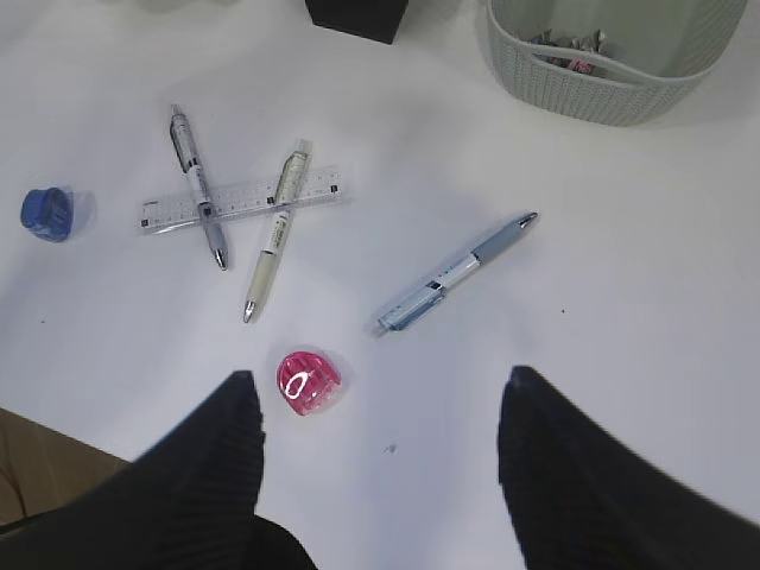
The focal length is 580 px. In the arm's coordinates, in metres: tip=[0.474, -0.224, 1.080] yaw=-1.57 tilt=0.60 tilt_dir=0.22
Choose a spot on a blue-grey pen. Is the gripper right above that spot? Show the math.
Blue-grey pen: at (423, 299)
Where the gripper would land: (429, 360)
Offset right in the image ≈ -0.003 m
Offset up in the image ≈ 0.043 m
Image right, in the arm's axes = (cos(yaw), sin(yaw)) = (cos(-1.57), sin(-1.57)) = (0.001, -1.000)
Image up, in the arm's axes = (-sin(yaw), cos(yaw)) = (1.000, 0.001)
Move = offset right · image right + offset up · image up = -0.003 · (0.001, -1.000) + 0.043 · (1.000, 0.001) = (0.043, 0.003) m
New position = tip + move = (0.474, -0.224) + (0.043, 0.003) = (0.517, -0.221) m
Distance to move = √(0.043² + 0.003²) = 0.043 m
Lined up (within 0.02 m)? 0.043 ≥ 0.02, so no
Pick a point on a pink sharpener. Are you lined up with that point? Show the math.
Pink sharpener: at (306, 379)
Where the gripper would land: (429, 360)
Offset right in the image ≈ -0.084 m
Offset up in the image ≈ -0.011 m
Image right, in the arm's axes = (cos(yaw), sin(yaw)) = (cos(-1.57), sin(-1.57)) = (0.001, -1.000)
Image up, in the arm's axes = (-sin(yaw), cos(yaw)) = (1.000, 0.001)
Move = offset right · image right + offset up · image up = -0.084 · (0.001, -1.000) + (-0.011) · (1.000, 0.001) = (-0.011, 0.084) m
New position = tip + move = (0.474, -0.224) + (-0.011, 0.084) = (0.463, -0.140) m
Distance to move = √((-0.011)² + 0.084²) = 0.085 m
Lined up (within 0.02 m)? 0.085 ≥ 0.02, so no
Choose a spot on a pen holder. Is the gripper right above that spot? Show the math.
Pen holder: at (354, 20)
Where the gripper would land: (429, 360)
Offset right in the image ≈ -0.054 m
Offset up in the image ≈ 0.269 m
Image right, in the arm's axes = (cos(yaw), sin(yaw)) = (cos(-1.57), sin(-1.57)) = (0.001, -1.000)
Image up, in the arm's axes = (-sin(yaw), cos(yaw)) = (1.000, 0.001)
Move = offset right · image right + offset up · image up = -0.054 · (0.001, -1.000) + 0.269 · (1.000, 0.001) = (0.269, 0.054) m
New position = tip + move = (0.474, -0.224) + (0.269, 0.054) = (0.743, -0.170) m
Distance to move = √(0.269² + 0.054²) = 0.274 m
Lined up (within 0.02 m)? 0.274 ≥ 0.02, so no
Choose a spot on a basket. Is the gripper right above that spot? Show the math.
Basket: at (666, 44)
Where the gripper would land: (429, 360)
Offset right in the image ≈ 0.183 m
Offset up in the image ≈ 0.234 m
Image right, in the arm's axes = (cos(yaw), sin(yaw)) = (cos(-1.57), sin(-1.57)) = (0.001, -1.000)
Image up, in the arm's axes = (-sin(yaw), cos(yaw)) = (1.000, 0.001)
Move = offset right · image right + offset up · image up = 0.183 · (0.001, -1.000) + 0.234 · (1.000, 0.001) = (0.234, -0.183) m
New position = tip + move = (0.474, -0.224) + (0.234, -0.183) = (0.708, -0.407) m
Distance to move = √(0.234² + (-0.183)²) = 0.297 m
Lined up (within 0.02 m)? 0.297 ≥ 0.02, so no
